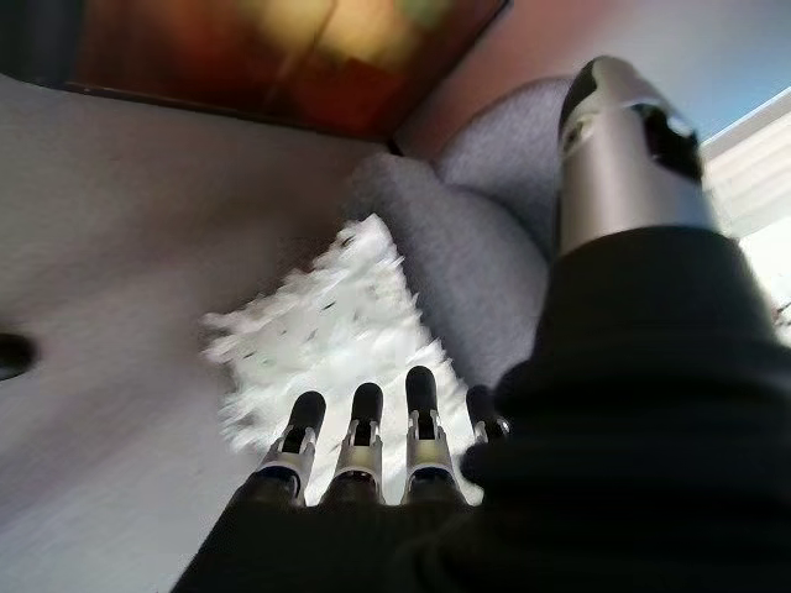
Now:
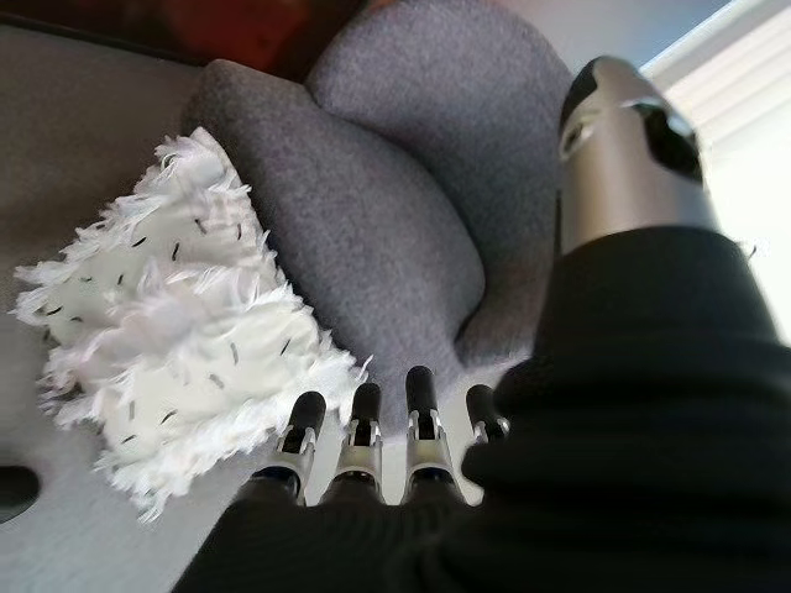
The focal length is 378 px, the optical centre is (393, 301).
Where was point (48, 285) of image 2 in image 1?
[242, 333]
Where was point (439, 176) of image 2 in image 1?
[531, 227]
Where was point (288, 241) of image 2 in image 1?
[430, 301]
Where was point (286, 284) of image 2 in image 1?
[436, 340]
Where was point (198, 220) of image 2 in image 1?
[371, 288]
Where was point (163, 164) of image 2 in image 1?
[343, 243]
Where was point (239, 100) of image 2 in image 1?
[392, 186]
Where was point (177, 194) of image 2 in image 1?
[356, 268]
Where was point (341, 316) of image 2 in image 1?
[471, 366]
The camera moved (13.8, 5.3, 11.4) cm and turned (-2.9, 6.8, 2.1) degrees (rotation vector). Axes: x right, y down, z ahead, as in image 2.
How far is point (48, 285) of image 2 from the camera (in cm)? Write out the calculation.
In image 1: (242, 333)
Lens distortion: small
Without the rotation = (242, 333) rotated by (2.9, -6.8, -2.1) degrees = (189, 322)
Disparity in x = 189 - 48 = 141 px
Pixels from centre = 189 - 393 = -204 px
Depth = (focal length * move right - pixels from centre * move ahead) / disparity = (378 * 13.8 - (-204) * 11.4) / 141 = (5216.4 - (-2325.6)) / 141 = 7542 / 141 = 53.5 cm
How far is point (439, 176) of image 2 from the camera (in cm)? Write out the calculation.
In image 1: (531, 227)
Lens distortion: small
Without the rotation = (531, 227) rotated by (2.9, -6.8, -2.1) degrees = (480, 206)
Disparity in x = 480 - 439 = 41 px
Pixels from centre = 480 - 393 = 87 px
Depth = (focal length * move right - pixels from centre * move ahead) / disparity = (378 * 13.8 - 87 * 11.4) / 41 = (5216.4 - 991.8) / 41 = 4224.6 / 41 = 103.0 cm
